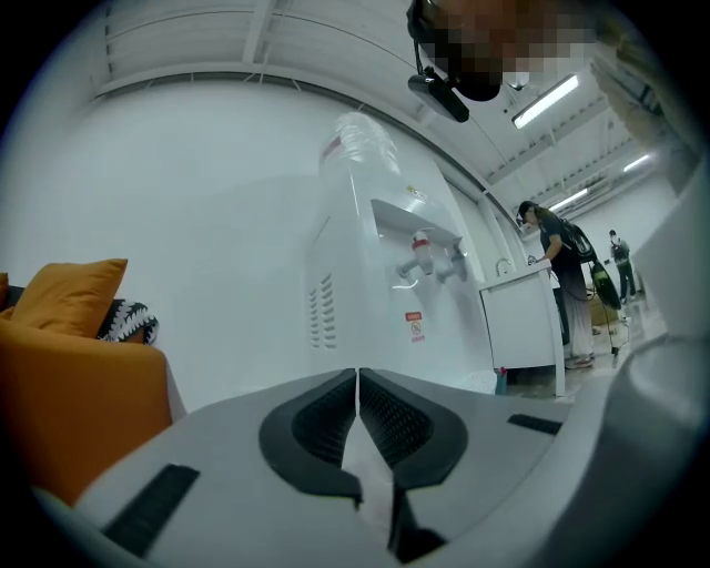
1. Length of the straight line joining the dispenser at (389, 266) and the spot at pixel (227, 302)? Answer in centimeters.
About 44.0 cm apart.
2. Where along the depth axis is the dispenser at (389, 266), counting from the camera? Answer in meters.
Maybe 0.243 m.
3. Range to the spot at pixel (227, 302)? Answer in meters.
It's 0.401 m away.
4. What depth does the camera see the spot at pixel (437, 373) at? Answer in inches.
About 9.1 in.
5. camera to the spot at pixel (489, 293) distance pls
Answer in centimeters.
Approximately 95.5 cm.
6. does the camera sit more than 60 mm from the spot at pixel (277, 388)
Yep.
